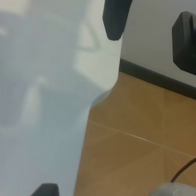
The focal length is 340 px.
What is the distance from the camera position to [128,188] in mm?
1058

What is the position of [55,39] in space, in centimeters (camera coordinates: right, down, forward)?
(-4.1, -5.7, 33.9)

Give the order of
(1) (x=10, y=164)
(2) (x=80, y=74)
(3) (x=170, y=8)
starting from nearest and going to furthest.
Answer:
(1) (x=10, y=164), (2) (x=80, y=74), (3) (x=170, y=8)

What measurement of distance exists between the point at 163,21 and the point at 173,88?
0.357 meters

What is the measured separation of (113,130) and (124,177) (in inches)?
6.84

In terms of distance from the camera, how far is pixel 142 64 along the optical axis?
1.342m

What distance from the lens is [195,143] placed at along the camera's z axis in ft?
4.187

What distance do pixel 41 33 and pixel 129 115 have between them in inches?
36.60

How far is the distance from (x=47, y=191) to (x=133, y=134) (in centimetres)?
109.8

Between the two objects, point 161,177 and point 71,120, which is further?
point 161,177

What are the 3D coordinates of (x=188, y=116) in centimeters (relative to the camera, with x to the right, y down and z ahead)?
(36.5, 7.5, 135.0)

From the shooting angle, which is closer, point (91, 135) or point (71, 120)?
point (71, 120)

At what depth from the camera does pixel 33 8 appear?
355 millimetres

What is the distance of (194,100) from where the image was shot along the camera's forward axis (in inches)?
55.69

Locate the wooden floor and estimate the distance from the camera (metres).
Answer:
(151,140), 1.208 metres

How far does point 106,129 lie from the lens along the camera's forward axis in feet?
3.817

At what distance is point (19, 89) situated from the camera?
0.949 ft

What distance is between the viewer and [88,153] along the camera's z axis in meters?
1.083
